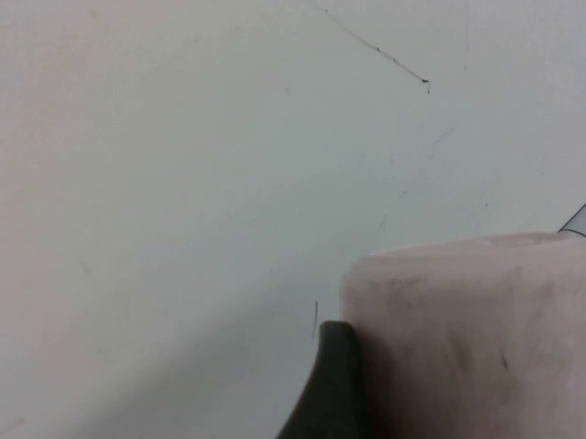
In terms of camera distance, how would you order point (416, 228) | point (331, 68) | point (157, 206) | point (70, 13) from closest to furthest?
point (70, 13)
point (157, 206)
point (331, 68)
point (416, 228)

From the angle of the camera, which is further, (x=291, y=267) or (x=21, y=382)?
(x=291, y=267)

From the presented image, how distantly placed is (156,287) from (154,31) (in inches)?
4.18

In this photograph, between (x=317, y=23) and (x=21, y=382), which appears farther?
(x=317, y=23)

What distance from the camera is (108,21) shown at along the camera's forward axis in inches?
8.24

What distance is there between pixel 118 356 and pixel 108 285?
33 mm

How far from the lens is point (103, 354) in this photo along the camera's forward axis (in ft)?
0.779

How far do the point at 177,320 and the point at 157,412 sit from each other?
0.154 ft

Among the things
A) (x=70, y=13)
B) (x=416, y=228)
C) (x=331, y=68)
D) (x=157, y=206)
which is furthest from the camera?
(x=416, y=228)

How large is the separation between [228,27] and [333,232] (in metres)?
0.133

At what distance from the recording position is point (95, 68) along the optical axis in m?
0.210

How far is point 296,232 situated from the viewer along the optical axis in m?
0.304

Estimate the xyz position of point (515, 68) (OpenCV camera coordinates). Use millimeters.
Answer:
(159, -108, 408)

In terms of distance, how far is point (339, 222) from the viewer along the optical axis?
1.076 ft

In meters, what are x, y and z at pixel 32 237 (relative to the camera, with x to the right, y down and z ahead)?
(-0.095, 0.007, 0.208)

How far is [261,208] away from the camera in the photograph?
28.1cm

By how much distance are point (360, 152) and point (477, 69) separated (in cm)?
11.8

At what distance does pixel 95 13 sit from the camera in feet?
0.673

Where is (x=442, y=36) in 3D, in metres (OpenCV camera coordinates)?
(0.089, -0.109, 0.339)

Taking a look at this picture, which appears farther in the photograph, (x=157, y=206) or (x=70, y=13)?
(x=157, y=206)

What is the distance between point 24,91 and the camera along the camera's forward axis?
0.193 metres

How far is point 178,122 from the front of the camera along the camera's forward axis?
0.237 meters

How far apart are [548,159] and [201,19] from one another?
37.1 cm
